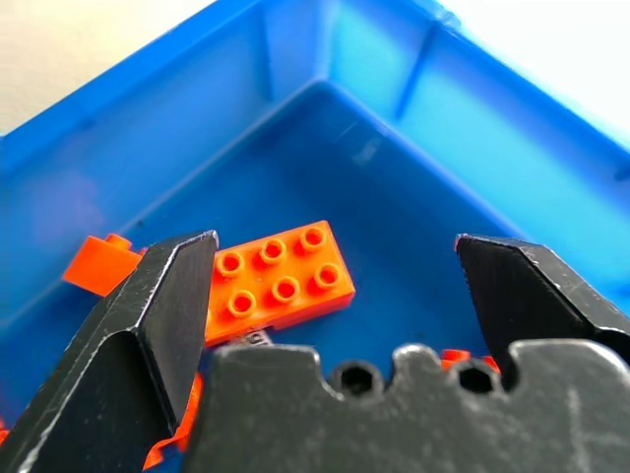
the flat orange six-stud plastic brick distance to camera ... 5.0 in.
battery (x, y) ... Not visible.
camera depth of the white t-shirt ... Can't see any white t-shirt.
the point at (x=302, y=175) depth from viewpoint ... 6.9 in.
